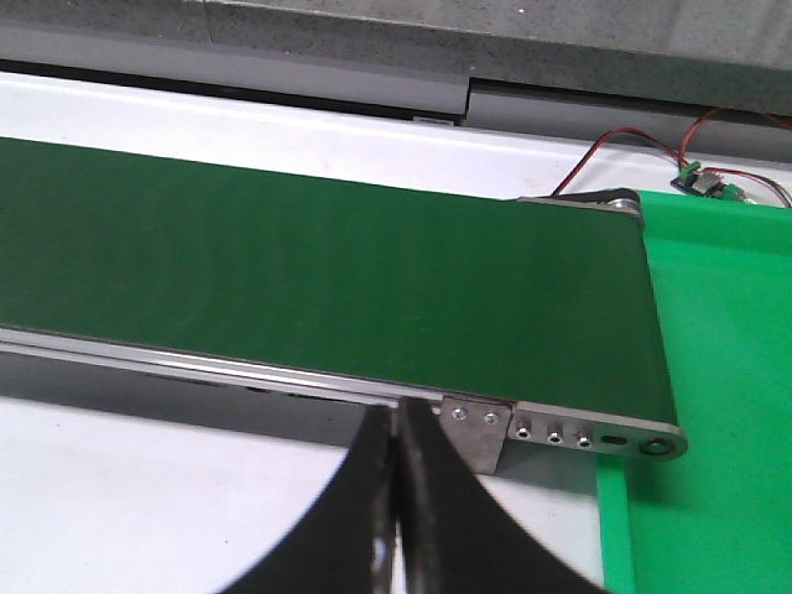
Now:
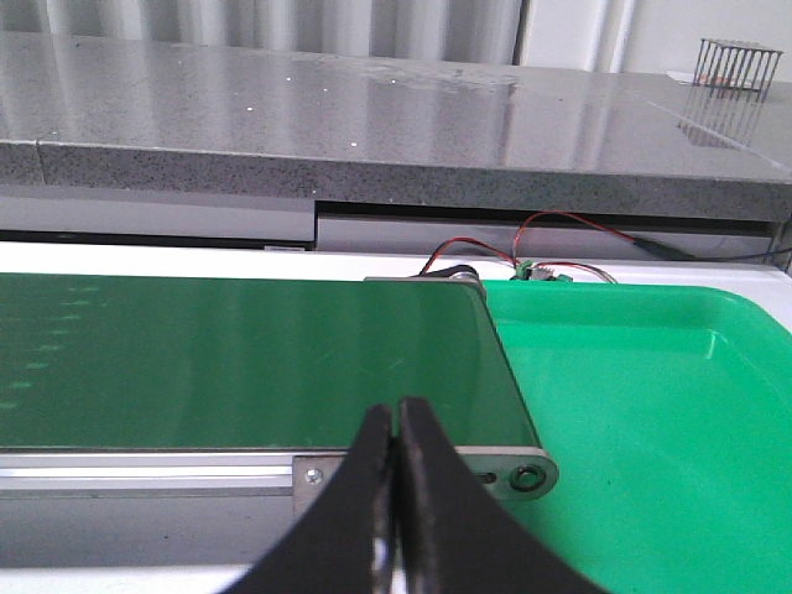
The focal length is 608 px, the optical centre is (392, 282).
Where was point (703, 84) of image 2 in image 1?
out of view
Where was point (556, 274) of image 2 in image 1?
[725, 181]
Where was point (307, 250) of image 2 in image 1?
[456, 125]
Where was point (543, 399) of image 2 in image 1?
[683, 332]
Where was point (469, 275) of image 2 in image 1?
[629, 203]
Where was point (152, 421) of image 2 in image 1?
[326, 341]
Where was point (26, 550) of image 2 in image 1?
[222, 416]
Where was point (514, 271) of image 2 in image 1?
[677, 172]
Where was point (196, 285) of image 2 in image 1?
[357, 190]
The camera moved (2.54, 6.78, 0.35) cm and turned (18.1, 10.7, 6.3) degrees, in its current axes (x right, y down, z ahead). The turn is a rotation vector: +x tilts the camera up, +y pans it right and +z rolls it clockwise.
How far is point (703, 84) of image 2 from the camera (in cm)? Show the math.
Match in image 1: out of view, so can't triangulate
Depth by eye ≈ 102.2 cm
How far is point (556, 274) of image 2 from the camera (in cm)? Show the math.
Match in image 1: (725, 181)
Lens distortion: small
Without the rotation = (725, 181) rotated by (-18.1, -10.7, -6.3) degrees = (585, 348)
Shift in y = 348 − 274 = 74 px
Pixels from centre = 348 − 282 = 66 px
Depth = (focal length × move down − pixels from centre × move ahead) / shift = (608 × 6.78 − 66 × 0.35) / 74 = (4122.24 − 23.1) / 74 = 4099.14 / 74 = 55.4 cm
